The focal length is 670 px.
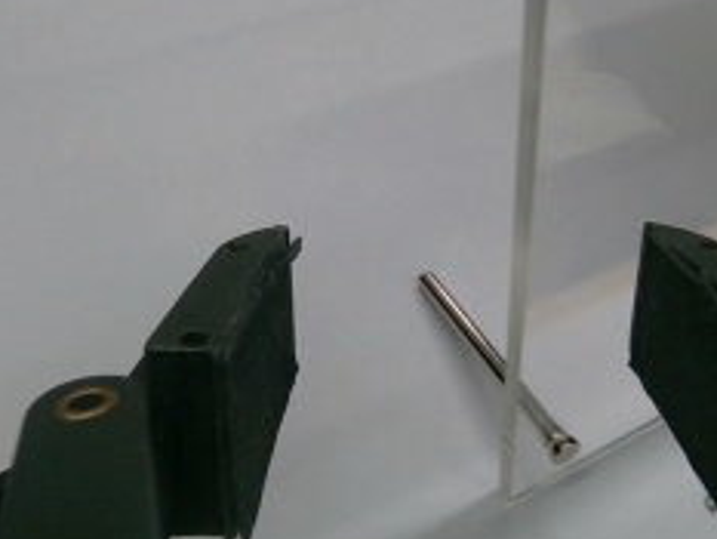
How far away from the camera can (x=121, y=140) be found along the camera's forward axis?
25.1 centimetres

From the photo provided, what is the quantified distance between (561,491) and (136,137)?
19.0 cm

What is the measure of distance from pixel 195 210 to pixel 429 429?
4.27 inches

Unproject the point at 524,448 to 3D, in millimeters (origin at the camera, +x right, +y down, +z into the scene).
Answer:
(44, 47, 175)

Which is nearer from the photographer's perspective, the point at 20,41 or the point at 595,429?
the point at 595,429

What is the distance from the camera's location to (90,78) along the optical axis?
10.81 inches

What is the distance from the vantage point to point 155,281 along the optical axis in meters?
0.210

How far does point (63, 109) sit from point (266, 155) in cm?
8.5

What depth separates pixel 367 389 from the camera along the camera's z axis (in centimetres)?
18.6

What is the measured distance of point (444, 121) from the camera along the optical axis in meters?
0.256

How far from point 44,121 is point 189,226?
0.083m

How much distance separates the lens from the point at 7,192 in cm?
23.5

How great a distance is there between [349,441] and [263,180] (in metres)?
0.102

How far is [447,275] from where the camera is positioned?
21.0 cm

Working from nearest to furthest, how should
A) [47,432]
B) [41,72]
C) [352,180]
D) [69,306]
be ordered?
1. [47,432]
2. [69,306]
3. [352,180]
4. [41,72]

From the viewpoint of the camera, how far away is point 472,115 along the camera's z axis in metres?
0.258

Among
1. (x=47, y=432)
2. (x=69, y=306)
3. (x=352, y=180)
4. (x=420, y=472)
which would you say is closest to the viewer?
(x=47, y=432)

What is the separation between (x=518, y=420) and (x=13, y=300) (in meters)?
0.152

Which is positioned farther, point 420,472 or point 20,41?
point 20,41

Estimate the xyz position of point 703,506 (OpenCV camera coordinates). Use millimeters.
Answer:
(86, 59, 164)

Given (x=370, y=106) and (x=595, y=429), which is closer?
(x=595, y=429)

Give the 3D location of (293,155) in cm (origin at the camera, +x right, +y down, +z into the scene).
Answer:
(-2.3, -4.2, 24.5)

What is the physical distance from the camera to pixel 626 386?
0.606 feet
